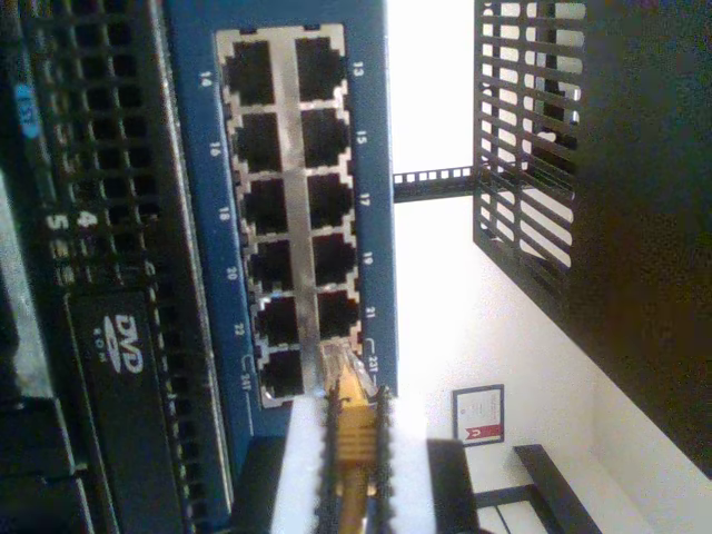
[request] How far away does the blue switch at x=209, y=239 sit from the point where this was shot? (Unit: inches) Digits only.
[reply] 5.7
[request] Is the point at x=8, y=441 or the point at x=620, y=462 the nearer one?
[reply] point at x=8, y=441
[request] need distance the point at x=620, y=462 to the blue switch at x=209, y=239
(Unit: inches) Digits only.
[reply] 121.6
